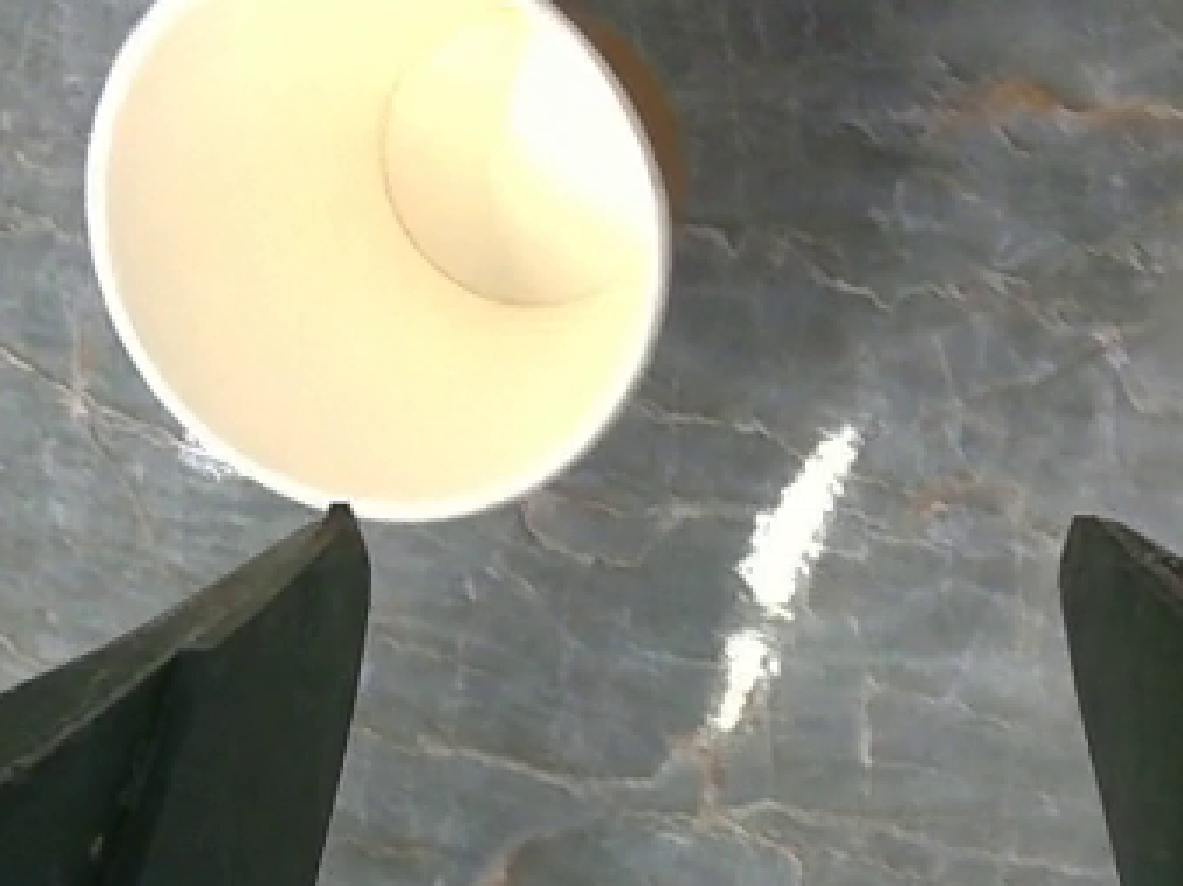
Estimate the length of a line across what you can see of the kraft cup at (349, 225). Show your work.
Actual span ≈ 8.8 cm
Edges: (89, 225), (670, 225)
Apparent span = 670 − 89 = 581 px
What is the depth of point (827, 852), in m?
0.327
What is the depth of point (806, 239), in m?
0.286
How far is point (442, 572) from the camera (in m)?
0.319
